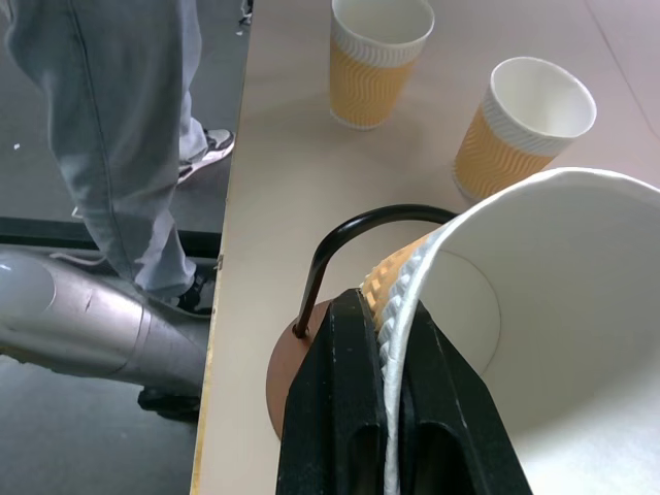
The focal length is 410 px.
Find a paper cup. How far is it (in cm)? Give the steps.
Location: (537, 108)
Edge pixels: (485, 93), (545, 165)
Apparent span = √((545 - 485)² + (165 - 93)²) = 94 px
Real span ≈ 6.5 cm
Distance = focal length × real span / apparent span = 410 × 6.5 / 94 = 28.4 cm
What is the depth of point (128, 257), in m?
0.786
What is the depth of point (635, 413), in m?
0.111
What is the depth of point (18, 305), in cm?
32.5
